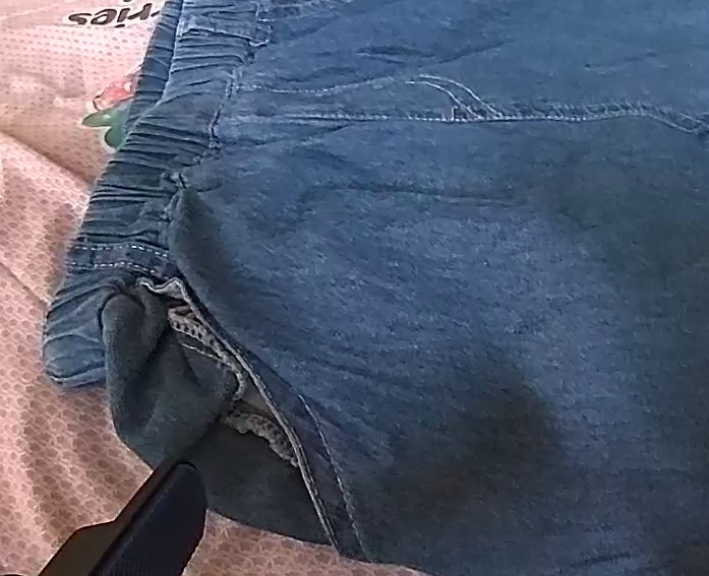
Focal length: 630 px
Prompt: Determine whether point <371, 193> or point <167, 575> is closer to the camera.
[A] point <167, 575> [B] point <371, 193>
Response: [A] point <167, 575>

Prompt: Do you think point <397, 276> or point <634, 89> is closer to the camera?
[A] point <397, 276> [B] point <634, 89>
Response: [A] point <397, 276>

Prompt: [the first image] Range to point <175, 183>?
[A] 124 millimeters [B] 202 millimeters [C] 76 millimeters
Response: [B] 202 millimeters

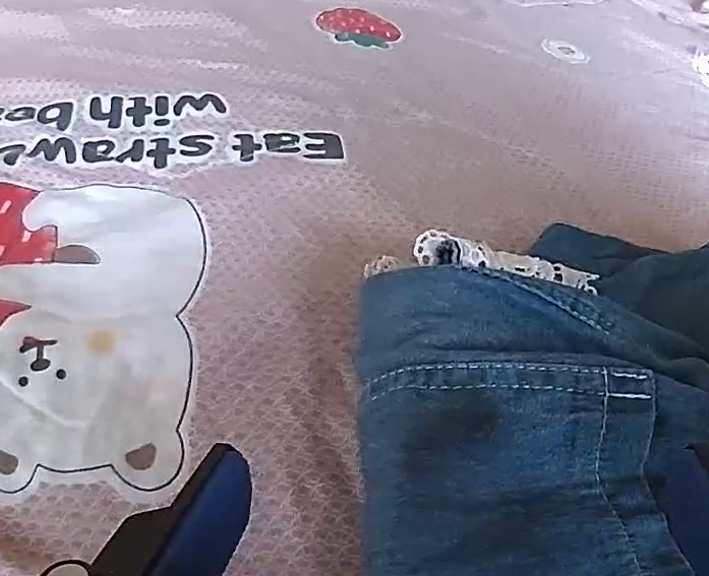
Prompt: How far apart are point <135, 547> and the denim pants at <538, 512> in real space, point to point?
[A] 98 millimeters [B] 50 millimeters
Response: [A] 98 millimeters

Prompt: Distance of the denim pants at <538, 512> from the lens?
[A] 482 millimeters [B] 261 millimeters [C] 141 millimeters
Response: [C] 141 millimeters

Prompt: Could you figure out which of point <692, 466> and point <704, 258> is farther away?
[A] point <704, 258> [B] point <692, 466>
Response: [A] point <704, 258>

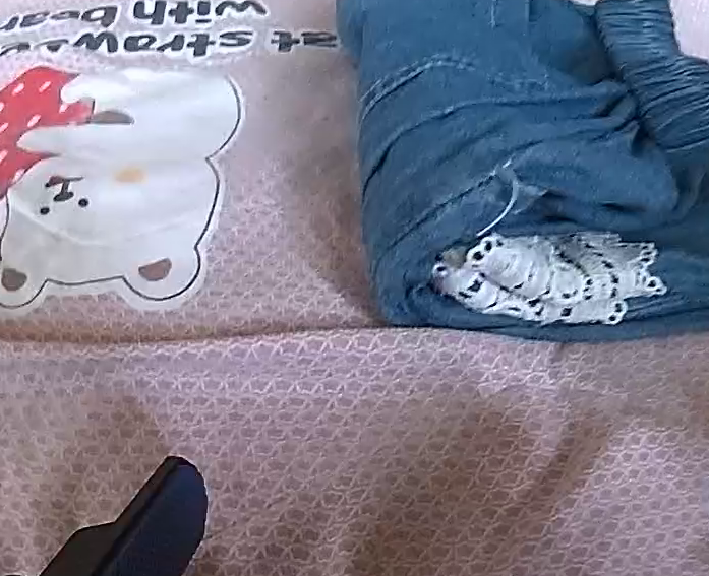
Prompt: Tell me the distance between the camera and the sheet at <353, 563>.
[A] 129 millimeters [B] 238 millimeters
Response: [A] 129 millimeters

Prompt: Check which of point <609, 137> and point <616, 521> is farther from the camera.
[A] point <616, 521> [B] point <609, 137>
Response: [B] point <609, 137>

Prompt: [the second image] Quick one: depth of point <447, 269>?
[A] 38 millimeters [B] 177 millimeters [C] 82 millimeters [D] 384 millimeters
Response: [B] 177 millimeters

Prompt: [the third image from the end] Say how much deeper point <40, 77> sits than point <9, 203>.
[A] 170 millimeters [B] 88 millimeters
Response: [B] 88 millimeters

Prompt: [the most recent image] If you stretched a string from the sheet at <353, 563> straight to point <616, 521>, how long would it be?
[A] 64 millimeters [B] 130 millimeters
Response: [A] 64 millimeters

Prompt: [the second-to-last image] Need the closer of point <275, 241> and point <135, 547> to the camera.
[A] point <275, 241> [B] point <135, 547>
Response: [B] point <135, 547>

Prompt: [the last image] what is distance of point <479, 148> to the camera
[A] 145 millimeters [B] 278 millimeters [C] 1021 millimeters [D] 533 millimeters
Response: [A] 145 millimeters

